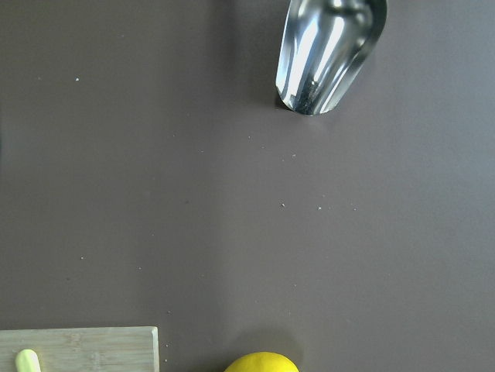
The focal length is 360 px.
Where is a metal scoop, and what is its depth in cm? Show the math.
Location: (330, 35)
Edge pixels: (282, 45), (363, 60)
Size in the image = √((363 − 282)² + (60 − 45)²) = 82 px
Physical size ≈ 8.4 cm
Distance = focal length × physical size ÷ size in the image = 360 × 8.4 ÷ 82 = 36.9 cm
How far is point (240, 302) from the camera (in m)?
0.391
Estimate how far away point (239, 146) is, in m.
0.396
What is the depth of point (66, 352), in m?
0.382
